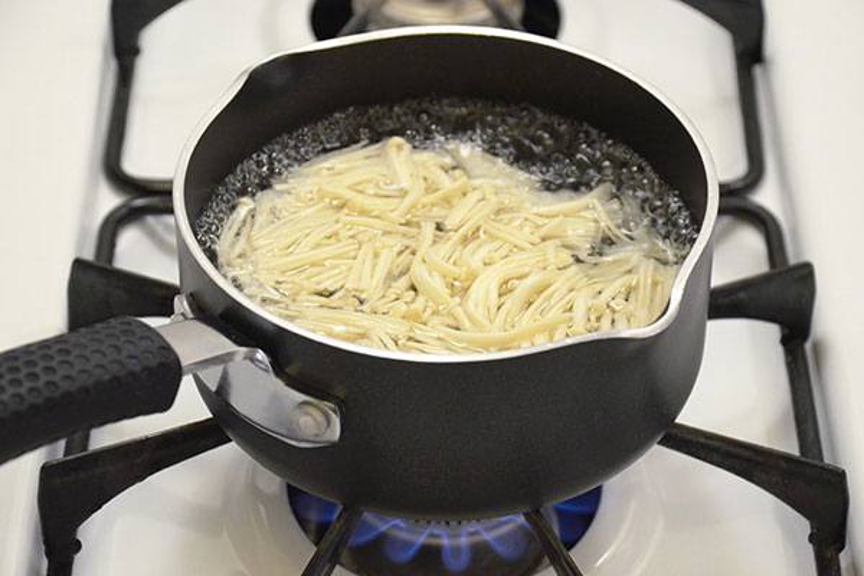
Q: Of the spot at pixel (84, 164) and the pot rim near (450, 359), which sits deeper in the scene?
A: the spot at pixel (84, 164)
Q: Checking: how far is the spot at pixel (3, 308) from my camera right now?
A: about 72.2 cm
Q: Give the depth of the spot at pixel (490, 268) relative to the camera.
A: about 66.8 cm
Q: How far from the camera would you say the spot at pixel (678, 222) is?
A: about 69.9 cm
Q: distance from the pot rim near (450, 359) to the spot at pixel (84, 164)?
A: about 26.9 cm
